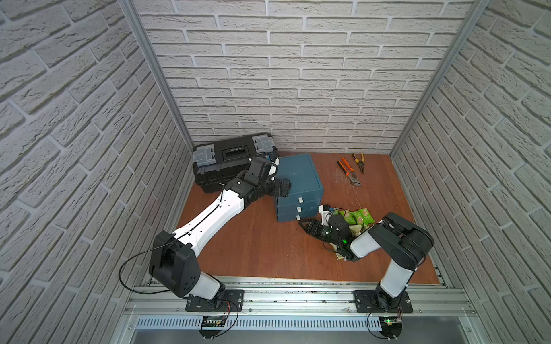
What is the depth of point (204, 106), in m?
1.03
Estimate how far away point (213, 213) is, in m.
0.50
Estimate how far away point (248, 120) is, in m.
1.10
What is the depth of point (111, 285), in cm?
67.6
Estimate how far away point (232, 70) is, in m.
0.90
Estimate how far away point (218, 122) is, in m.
1.11
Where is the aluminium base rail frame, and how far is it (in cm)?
(279, 310), 74.4 cm
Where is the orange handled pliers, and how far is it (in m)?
(349, 171), 1.149 m
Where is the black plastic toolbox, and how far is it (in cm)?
(215, 165), 94.2 cm
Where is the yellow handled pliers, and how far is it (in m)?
(361, 166), 1.170 m
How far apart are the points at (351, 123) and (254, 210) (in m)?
0.68
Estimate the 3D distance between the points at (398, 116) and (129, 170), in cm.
122.6
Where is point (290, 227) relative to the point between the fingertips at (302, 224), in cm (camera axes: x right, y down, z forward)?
-4.9, 1.7, 2.2
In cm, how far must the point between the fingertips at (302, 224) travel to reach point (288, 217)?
6.7
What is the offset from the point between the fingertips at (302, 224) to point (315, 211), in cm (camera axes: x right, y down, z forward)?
5.6, -6.3, -2.4
